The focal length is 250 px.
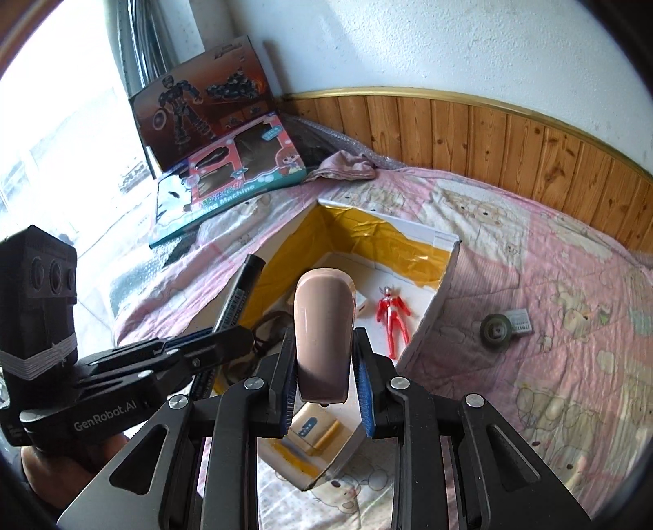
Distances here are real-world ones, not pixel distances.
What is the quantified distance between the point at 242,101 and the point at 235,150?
0.184 m

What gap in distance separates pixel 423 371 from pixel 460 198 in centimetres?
41.9

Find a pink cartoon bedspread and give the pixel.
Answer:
[550, 367]

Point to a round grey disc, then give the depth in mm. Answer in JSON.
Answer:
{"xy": [495, 330], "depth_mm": 285}

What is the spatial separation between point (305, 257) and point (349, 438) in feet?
0.989

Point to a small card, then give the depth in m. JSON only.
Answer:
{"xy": [518, 320], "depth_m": 0.280}

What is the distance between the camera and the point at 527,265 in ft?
1.145

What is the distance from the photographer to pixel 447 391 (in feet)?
0.859

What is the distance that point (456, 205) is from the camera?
0.492 metres

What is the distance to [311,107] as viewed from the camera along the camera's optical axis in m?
0.679

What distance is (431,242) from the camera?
30.4cm

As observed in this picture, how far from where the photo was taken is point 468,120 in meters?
0.425

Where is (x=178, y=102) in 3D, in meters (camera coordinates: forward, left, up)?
(0.576, 0.466, 0.541)

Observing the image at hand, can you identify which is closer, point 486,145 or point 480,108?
point 480,108

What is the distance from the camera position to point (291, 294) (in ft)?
1.284

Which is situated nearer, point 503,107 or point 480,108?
point 503,107

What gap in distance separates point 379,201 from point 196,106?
2.143ft

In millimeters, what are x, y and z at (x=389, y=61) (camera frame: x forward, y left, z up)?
(434, -162, 504)

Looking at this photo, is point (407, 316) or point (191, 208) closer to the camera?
point (407, 316)

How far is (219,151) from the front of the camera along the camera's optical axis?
67.3 cm

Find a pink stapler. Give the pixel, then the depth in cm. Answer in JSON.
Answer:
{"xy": [322, 301], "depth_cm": 9.6}
